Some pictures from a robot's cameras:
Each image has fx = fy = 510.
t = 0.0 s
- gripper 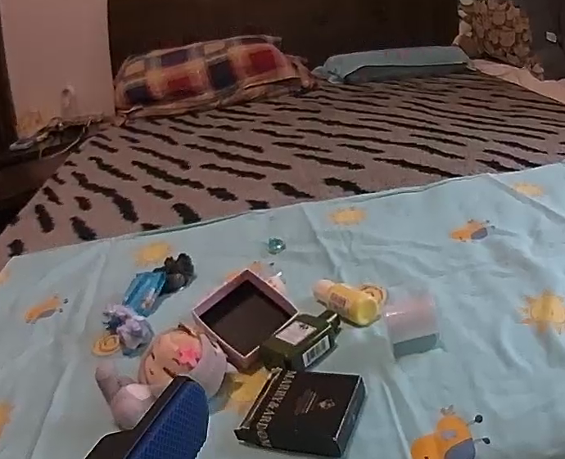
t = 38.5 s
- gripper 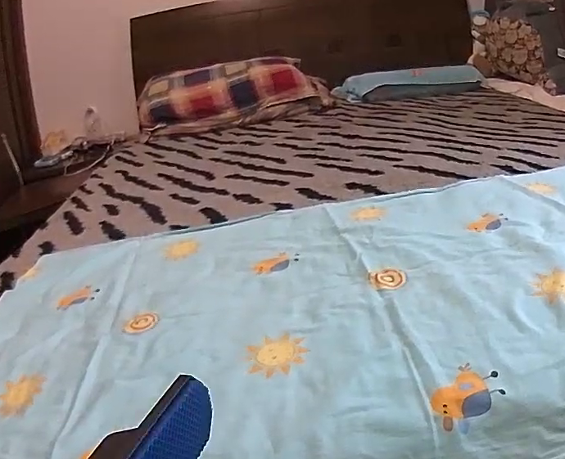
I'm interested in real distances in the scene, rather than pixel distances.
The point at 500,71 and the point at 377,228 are 1631 mm apart.
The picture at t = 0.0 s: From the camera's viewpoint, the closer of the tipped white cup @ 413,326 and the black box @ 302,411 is the black box.
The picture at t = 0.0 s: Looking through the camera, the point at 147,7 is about 1949 mm away.
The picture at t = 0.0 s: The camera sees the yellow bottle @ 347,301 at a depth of 495 mm.
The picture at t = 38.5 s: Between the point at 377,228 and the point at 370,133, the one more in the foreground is the point at 377,228.
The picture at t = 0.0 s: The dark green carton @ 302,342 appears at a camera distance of 450 mm.
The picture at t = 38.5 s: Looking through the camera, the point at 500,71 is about 1950 mm away.
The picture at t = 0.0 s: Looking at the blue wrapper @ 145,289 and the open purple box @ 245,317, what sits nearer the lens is the open purple box.
